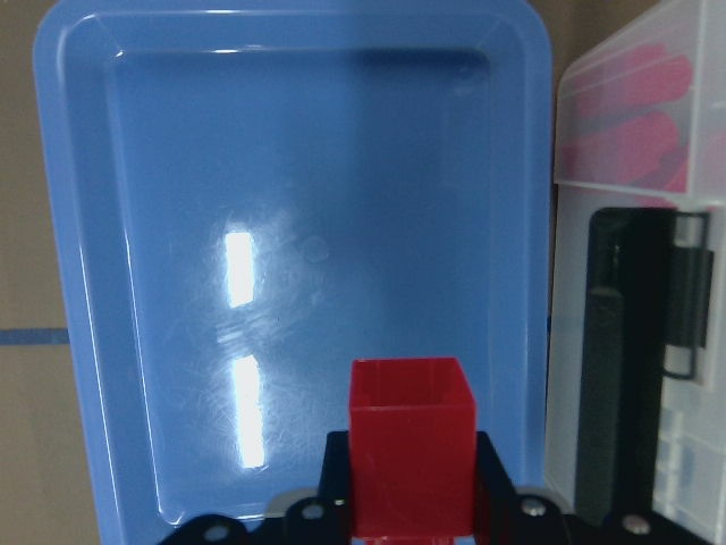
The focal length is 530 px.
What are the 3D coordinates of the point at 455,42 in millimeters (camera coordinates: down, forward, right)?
(-128, 291, 49)

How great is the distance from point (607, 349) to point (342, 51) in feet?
0.672

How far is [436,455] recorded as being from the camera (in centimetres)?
13.2

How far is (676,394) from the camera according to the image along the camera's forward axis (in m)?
0.174

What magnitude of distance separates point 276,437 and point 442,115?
21.9 centimetres

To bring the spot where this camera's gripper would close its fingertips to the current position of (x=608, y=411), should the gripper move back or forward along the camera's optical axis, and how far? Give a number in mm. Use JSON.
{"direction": "forward", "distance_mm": 33}

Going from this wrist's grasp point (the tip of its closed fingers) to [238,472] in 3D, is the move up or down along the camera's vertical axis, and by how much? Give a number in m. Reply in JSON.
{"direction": "down", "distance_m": 0.066}

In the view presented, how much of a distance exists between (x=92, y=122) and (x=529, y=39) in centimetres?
23.3

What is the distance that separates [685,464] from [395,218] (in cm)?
18.9

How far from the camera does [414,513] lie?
0.135 meters

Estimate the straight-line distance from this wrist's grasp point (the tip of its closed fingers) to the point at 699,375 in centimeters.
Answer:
9.8

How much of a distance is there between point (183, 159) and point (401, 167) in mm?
122

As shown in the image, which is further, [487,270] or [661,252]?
[487,270]

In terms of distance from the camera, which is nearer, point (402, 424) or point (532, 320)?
point (402, 424)

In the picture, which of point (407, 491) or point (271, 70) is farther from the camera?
point (271, 70)

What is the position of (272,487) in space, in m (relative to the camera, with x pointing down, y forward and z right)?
(0.135, 0.333, -0.059)

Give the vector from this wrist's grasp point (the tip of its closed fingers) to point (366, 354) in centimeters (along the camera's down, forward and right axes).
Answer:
(-0.8, 16.4, -1.2)

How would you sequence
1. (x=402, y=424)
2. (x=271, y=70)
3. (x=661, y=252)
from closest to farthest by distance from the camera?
(x=402, y=424) < (x=661, y=252) < (x=271, y=70)

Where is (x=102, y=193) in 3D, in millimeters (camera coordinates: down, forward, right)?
(-43, 281, -141)

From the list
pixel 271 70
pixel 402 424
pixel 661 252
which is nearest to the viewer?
pixel 402 424

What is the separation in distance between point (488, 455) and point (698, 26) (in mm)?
165

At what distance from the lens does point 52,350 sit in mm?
302

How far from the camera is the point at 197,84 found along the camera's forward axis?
0.934ft

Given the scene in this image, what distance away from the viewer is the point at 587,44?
30.2cm

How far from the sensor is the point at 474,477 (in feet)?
0.452

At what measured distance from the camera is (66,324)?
0.983ft

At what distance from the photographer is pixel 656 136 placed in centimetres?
21.3
